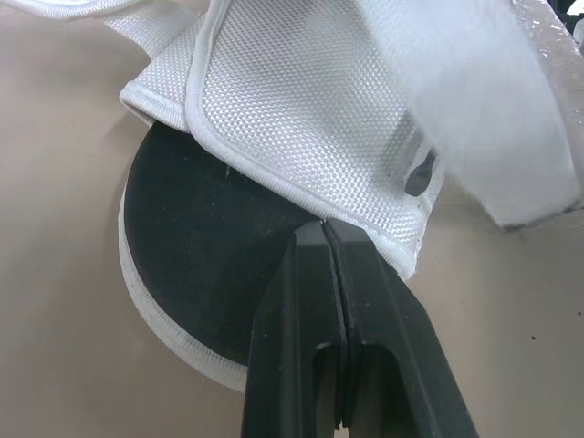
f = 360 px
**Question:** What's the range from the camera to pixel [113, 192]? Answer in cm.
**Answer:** approximately 13.6 centimetres

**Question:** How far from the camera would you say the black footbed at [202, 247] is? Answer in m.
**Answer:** approximately 0.100 metres

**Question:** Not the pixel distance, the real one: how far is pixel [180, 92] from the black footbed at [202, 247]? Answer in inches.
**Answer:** approximately 2.0 inches

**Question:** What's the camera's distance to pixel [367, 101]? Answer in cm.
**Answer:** approximately 11.1 centimetres

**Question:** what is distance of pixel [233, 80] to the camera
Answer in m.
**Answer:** approximately 0.109 metres

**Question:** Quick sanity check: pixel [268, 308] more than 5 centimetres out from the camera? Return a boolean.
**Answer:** true

